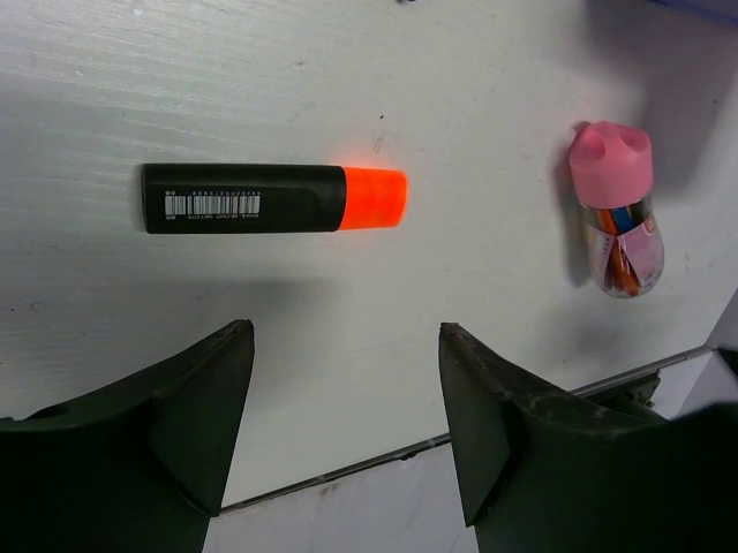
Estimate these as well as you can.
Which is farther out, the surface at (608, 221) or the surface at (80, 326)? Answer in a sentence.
Comparing the surface at (608, 221) with the surface at (80, 326), the object at greater depth is the surface at (608, 221).
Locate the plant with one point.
I can't see the plant here.
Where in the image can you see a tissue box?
There isn't a tissue box in this view.
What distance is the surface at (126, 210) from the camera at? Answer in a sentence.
Seen from the camera, the surface at (126, 210) lies at a depth of 15.4 centimetres.
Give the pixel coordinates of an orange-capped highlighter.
(275, 198)
